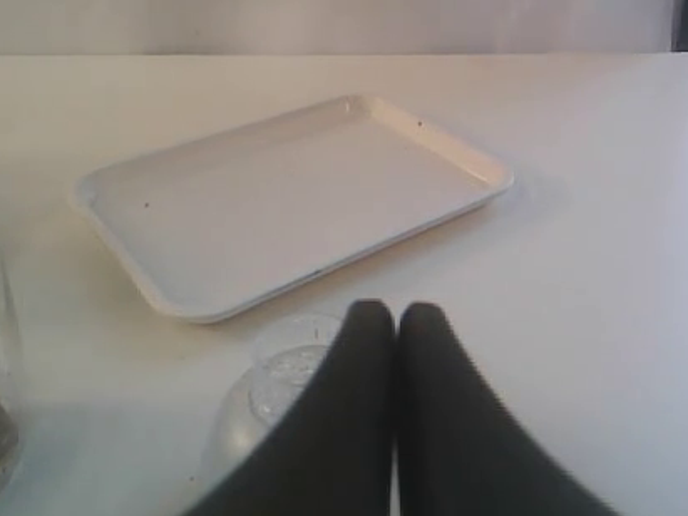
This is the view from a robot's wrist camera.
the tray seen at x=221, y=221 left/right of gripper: left
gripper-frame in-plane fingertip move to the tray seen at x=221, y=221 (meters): left 0.10, then down 0.13
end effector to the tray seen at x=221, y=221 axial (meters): 0.36
